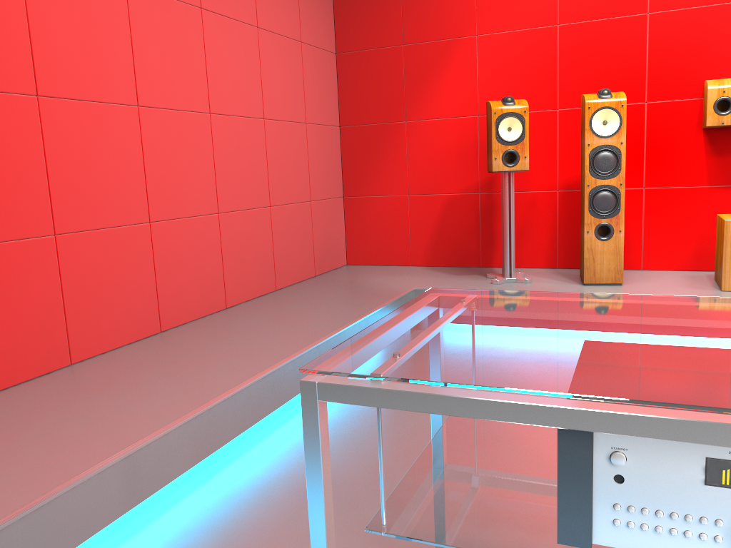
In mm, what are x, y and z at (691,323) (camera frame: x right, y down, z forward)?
(476, 73, 925)

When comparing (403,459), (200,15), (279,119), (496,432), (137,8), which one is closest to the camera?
(496,432)

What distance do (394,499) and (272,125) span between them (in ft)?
10.2

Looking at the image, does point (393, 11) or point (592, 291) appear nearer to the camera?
point (592, 291)

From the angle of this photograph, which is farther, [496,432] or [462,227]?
[462,227]

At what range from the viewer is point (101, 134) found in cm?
253

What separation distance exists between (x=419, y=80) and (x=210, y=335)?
238 cm

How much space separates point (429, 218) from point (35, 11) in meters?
2.72

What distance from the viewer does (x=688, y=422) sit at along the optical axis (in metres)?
0.63

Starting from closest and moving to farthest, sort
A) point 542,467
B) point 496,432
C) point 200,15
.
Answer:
point 542,467, point 496,432, point 200,15

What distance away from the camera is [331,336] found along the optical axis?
8.76 feet

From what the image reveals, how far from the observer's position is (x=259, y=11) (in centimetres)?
355

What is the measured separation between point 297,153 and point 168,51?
3.99 feet

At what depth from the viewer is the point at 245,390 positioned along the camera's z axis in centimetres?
209

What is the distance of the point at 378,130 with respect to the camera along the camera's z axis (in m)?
4.41

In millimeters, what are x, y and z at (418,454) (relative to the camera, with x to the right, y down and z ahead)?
(176, 596, 2094)

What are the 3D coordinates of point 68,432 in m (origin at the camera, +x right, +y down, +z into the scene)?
(-0.83, 0.44, 1.77)

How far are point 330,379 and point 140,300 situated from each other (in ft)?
7.09

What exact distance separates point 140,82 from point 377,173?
204 centimetres

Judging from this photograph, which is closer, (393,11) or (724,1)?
(724,1)

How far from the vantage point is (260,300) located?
3.52 metres

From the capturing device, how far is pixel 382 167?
4.44m

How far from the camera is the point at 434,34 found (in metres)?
4.14
